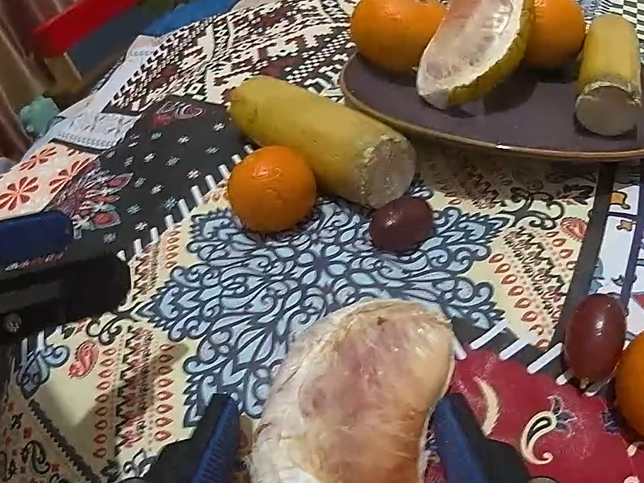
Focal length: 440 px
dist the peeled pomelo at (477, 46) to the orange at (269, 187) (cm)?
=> 12.5 centimetres
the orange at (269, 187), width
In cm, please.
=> 3.5 centimetres
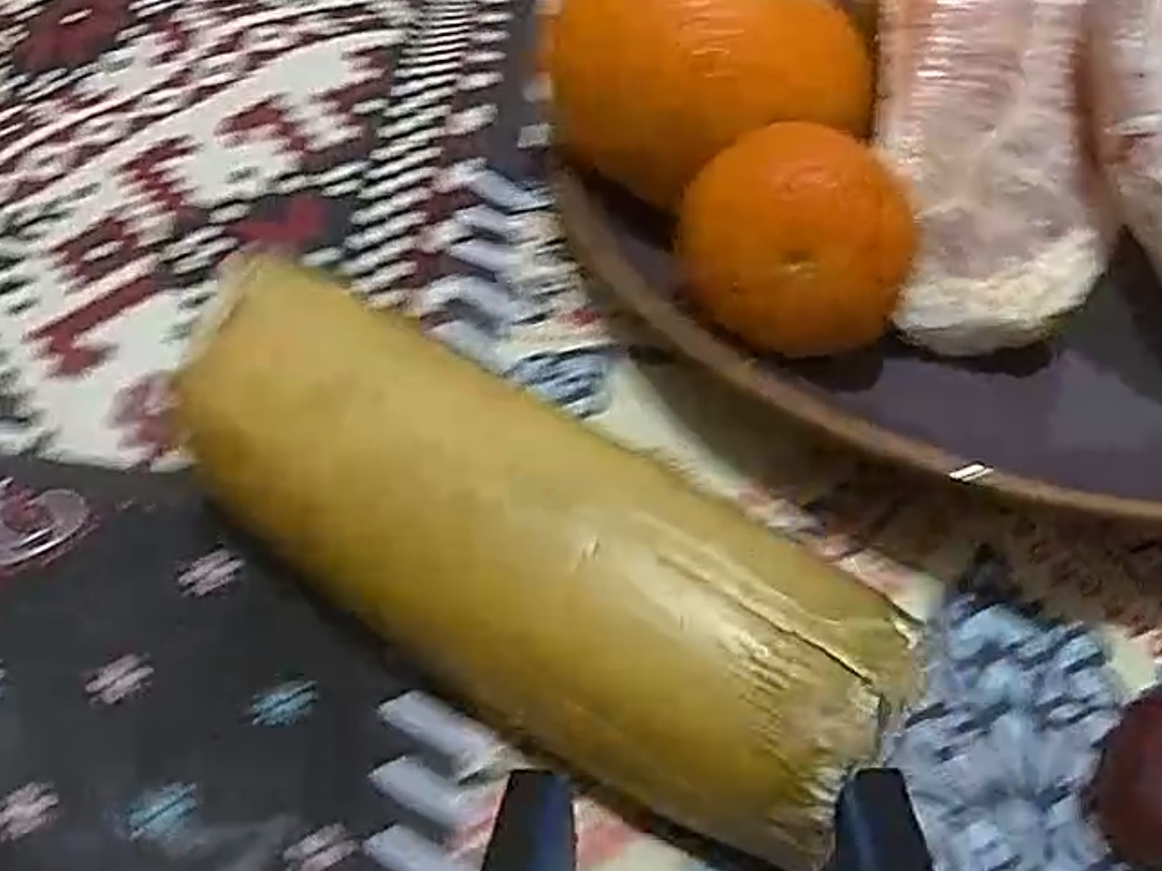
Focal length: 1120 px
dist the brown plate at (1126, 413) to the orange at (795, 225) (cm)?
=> 7.2 centimetres
